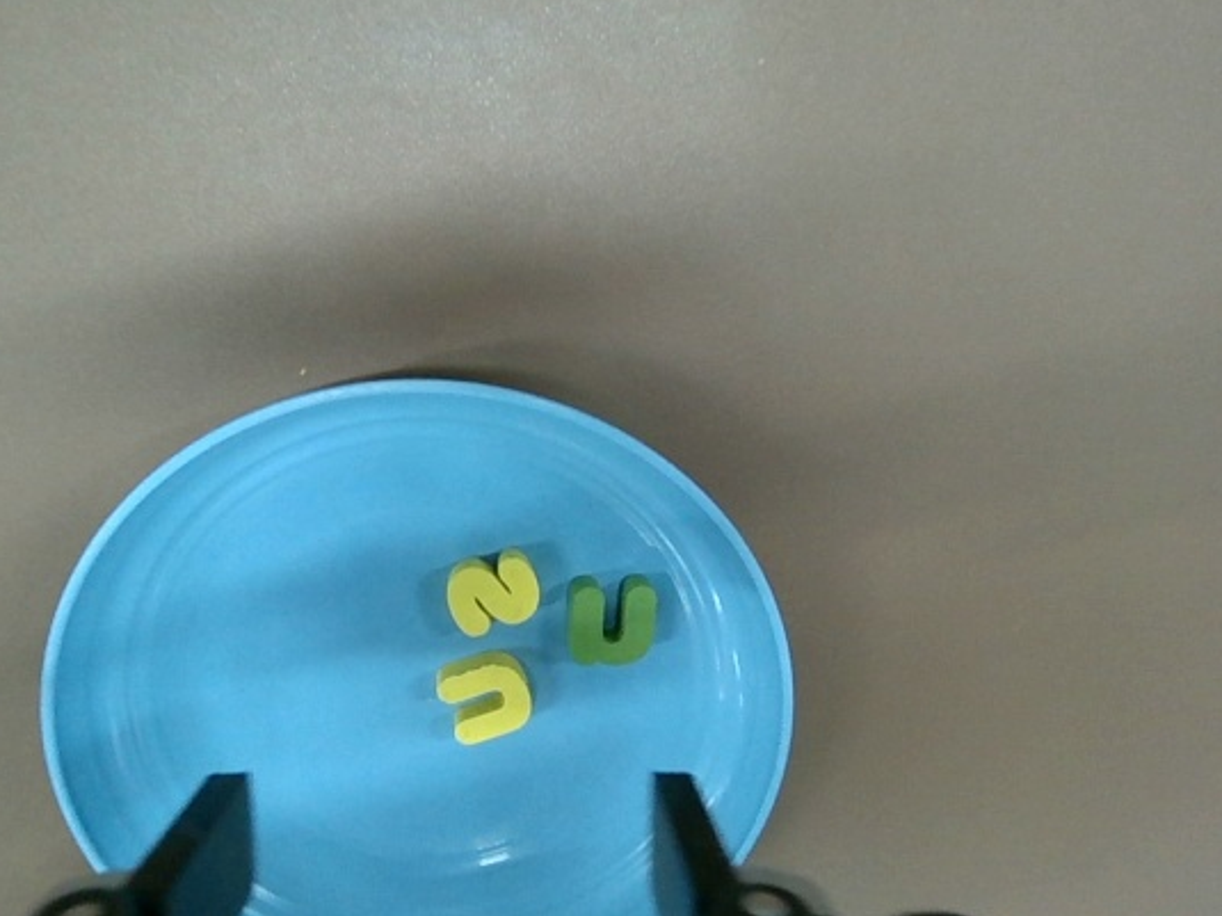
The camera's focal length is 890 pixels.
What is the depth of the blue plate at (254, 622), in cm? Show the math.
Physical size ≈ 19.4 cm
Edge pixels: (44, 696), (791, 696)
Size in the image = 791 - 44 = 747 px
Distance = focal length · physical size / size in the image = 890 · 19.4 / 747 = 23.1 cm
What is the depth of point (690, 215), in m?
0.22
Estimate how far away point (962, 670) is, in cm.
26.5
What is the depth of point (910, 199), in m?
0.22
